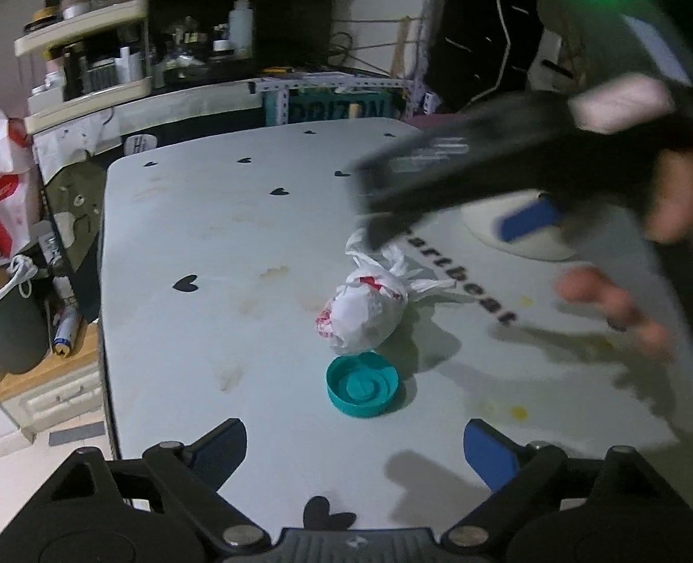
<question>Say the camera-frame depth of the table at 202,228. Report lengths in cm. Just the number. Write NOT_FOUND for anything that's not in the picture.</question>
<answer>43.9</answer>
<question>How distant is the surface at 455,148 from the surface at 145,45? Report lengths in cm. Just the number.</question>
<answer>93.5</answer>
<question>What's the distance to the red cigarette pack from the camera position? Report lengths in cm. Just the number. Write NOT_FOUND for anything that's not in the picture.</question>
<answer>NOT_FOUND</answer>
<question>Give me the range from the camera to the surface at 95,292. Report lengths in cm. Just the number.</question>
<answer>90.5</answer>
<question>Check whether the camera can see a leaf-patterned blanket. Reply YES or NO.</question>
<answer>NO</answer>
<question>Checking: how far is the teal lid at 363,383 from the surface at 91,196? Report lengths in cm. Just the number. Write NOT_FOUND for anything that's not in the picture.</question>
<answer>87.7</answer>
